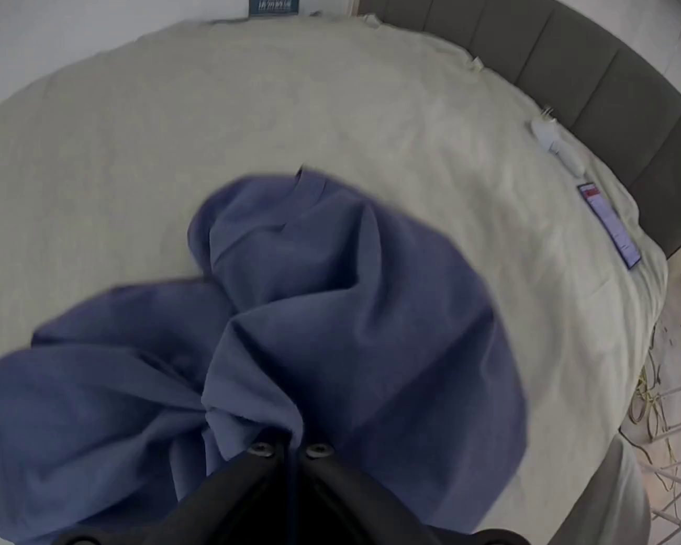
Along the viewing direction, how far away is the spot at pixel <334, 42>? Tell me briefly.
48.6cm, roughly.

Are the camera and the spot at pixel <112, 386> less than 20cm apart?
Yep

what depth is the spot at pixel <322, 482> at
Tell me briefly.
Around 6.9cm.

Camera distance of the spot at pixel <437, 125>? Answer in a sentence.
The spot at pixel <437, 125> sits about 34.7cm away.

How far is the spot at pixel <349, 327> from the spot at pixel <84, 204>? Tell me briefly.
Close to 23.6cm.

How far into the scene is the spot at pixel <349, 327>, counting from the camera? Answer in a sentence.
It's about 13.4cm away.

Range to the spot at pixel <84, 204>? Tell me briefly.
18.1cm or so.

